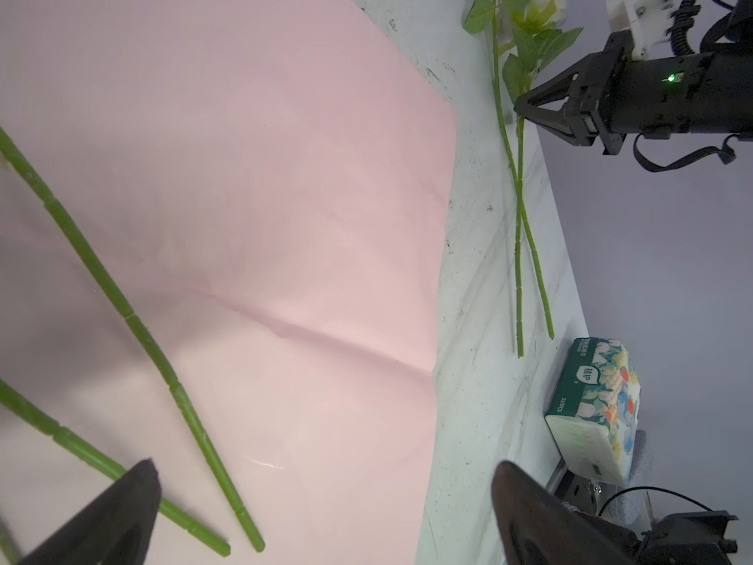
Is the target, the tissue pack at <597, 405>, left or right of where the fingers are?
Right.
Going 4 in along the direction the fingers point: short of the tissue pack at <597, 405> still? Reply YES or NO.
YES.
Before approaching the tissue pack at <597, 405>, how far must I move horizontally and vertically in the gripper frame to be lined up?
11.9 in right and 7.3 in down.
